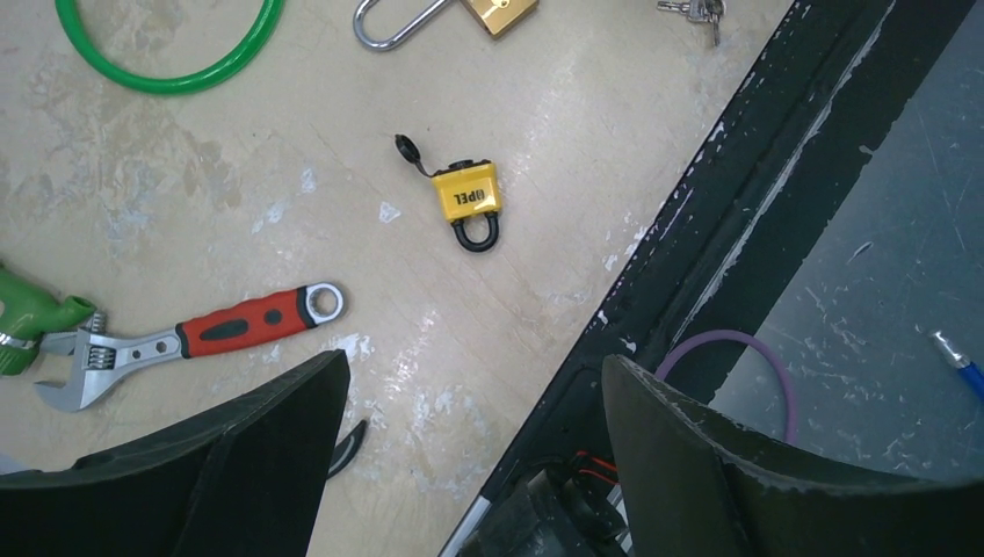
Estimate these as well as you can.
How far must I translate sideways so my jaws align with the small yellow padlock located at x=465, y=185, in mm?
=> 16 to the left
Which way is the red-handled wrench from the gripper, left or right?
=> left
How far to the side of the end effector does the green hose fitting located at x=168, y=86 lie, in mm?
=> 252 to the left
